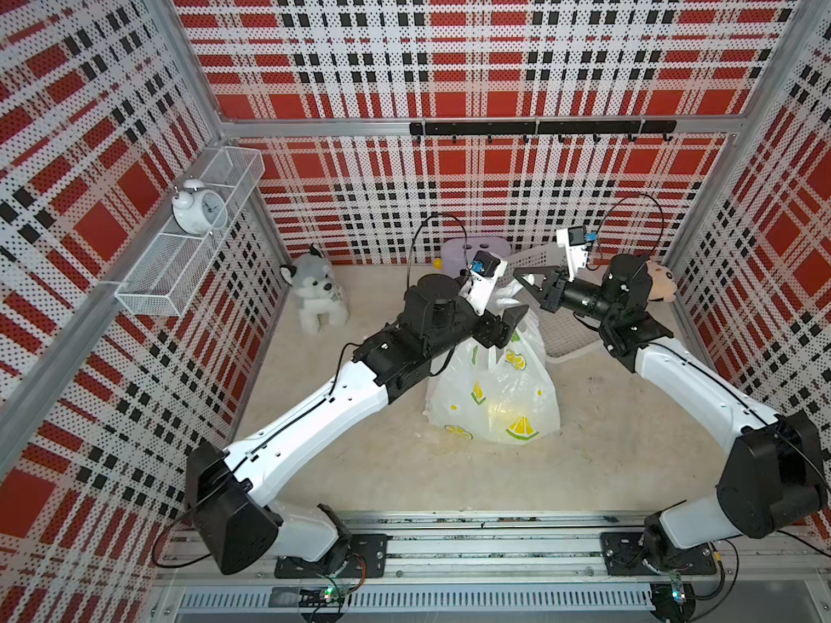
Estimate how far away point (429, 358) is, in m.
0.535
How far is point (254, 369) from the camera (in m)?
1.068
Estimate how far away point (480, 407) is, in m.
0.802
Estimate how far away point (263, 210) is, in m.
1.083
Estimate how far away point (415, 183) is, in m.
1.065
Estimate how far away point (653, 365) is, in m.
0.574
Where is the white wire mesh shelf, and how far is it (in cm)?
(235, 173), 91.9 cm
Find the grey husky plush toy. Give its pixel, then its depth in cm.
(322, 299), 100.9 cm
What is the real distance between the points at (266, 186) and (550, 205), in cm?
76.5
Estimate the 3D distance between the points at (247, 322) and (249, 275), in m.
0.126
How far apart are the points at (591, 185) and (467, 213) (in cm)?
34.4
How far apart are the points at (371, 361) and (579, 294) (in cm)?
36.4
